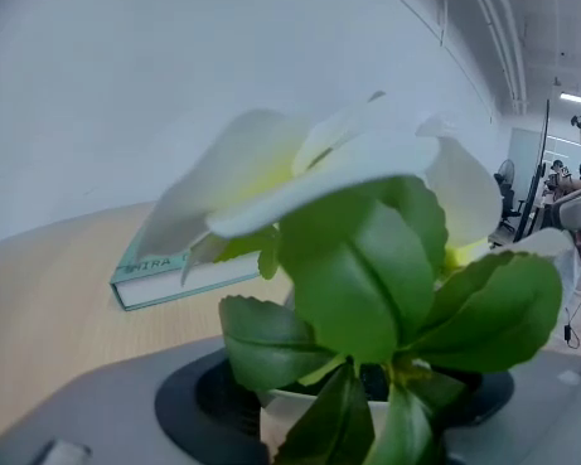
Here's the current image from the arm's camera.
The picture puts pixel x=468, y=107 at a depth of 52.4 inches.
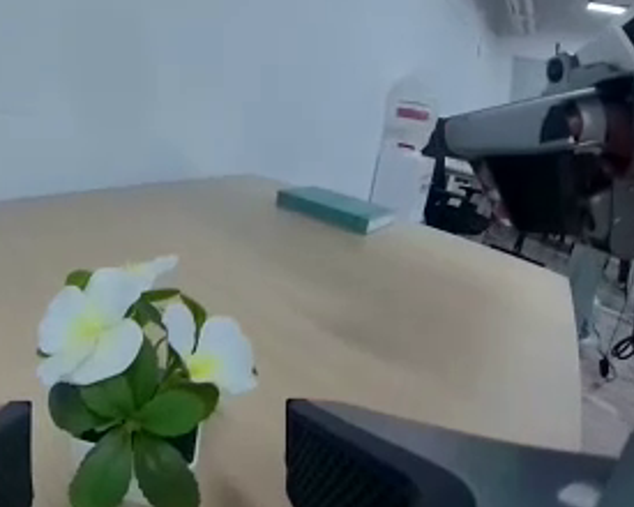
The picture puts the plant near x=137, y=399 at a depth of 4.5 inches.
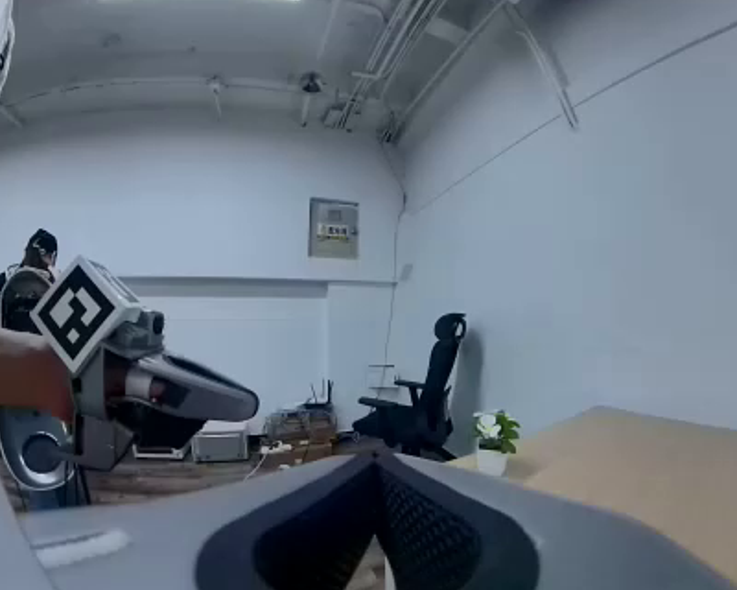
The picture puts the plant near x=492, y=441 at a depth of 19.9 inches.
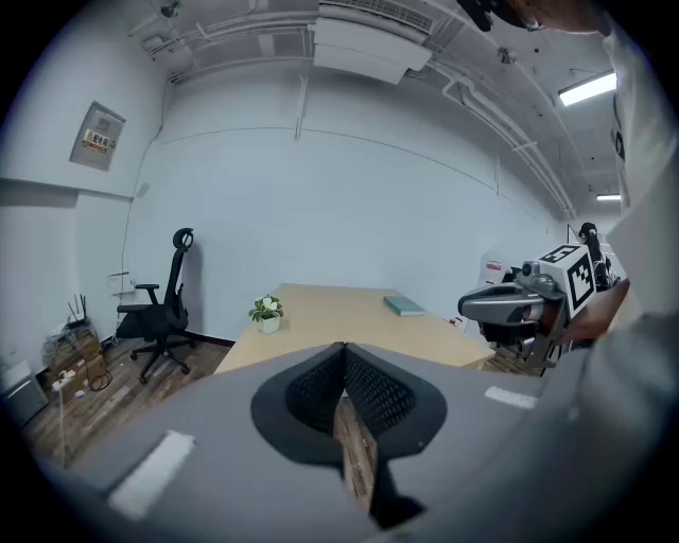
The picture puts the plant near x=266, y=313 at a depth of 20.7 inches.
